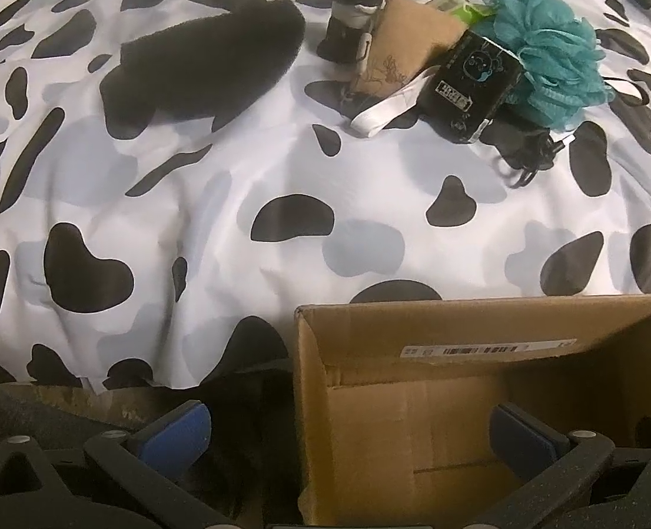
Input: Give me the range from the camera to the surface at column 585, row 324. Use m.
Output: approx. 0.253 metres
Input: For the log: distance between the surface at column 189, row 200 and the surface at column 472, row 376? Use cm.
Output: approx. 27.4 centimetres
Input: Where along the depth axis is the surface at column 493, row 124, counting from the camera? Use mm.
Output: approx. 316 millimetres
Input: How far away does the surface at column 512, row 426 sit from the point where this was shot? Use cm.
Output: approx. 11.0 centimetres
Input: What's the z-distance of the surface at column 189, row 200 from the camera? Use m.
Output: approx. 0.258 metres
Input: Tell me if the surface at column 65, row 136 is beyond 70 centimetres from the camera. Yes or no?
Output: no
